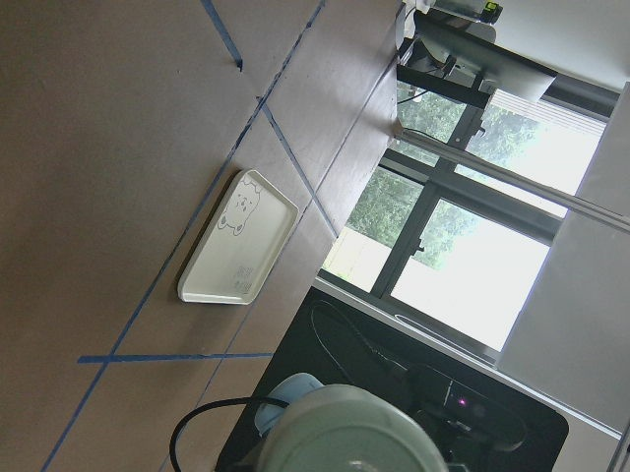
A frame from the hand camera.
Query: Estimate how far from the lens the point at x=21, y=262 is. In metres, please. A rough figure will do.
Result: 0.40 metres
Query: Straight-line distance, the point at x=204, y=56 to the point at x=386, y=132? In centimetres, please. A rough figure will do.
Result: 92 centimetres
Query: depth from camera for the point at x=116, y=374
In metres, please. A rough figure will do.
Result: 0.62 metres
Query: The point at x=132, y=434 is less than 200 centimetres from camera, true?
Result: yes
